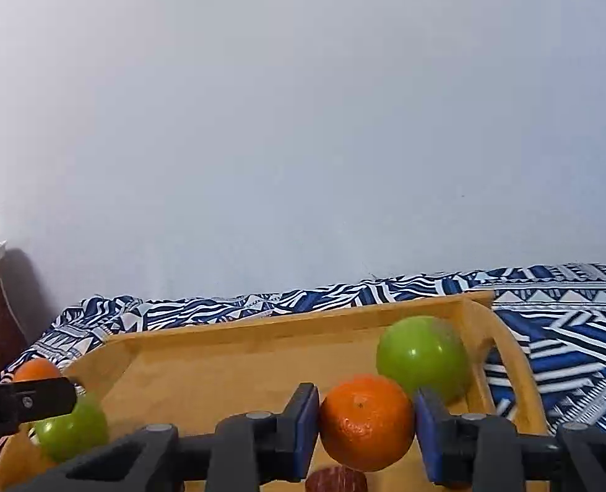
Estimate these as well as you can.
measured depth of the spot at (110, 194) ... 60.1 cm
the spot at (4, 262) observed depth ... 68.7 cm
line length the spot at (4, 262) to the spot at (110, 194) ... 28.7 cm
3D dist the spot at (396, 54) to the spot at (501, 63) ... 11.8 cm
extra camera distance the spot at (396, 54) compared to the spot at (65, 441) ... 22.7 cm
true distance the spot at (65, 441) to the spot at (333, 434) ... 21.4 cm
